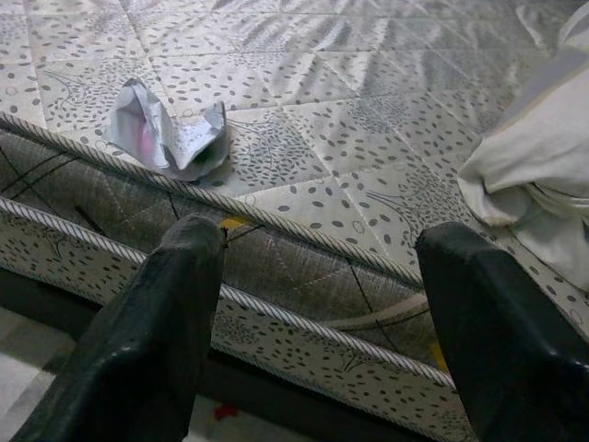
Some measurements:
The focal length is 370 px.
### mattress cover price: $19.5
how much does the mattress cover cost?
$19.5

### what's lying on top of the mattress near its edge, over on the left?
a crumpled wrapper or paper

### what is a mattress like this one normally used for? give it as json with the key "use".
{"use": "sleeping or lying on"}

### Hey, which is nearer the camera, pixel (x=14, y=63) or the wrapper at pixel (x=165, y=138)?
The wrapper at pixel (x=165, y=138).

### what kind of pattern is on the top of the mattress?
it has dark spots and branching, plant-like designs on a pale background.

